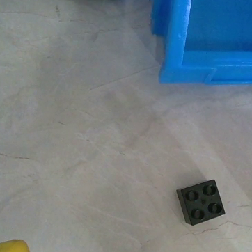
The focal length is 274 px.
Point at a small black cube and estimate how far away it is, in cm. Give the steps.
Position in the image: (201, 201)
Edge pixels: (182, 208), (220, 197)
Size in the image = sqrt((220 - 182)^2 + (208 - 197)^2) = 40 px
Actual size: about 3.4 cm
Depth = focal length * actual size / size in the image = 274 * 3.4 / 40 = 23.3 cm
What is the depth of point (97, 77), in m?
0.25
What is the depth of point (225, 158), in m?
0.26
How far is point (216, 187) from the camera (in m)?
0.23
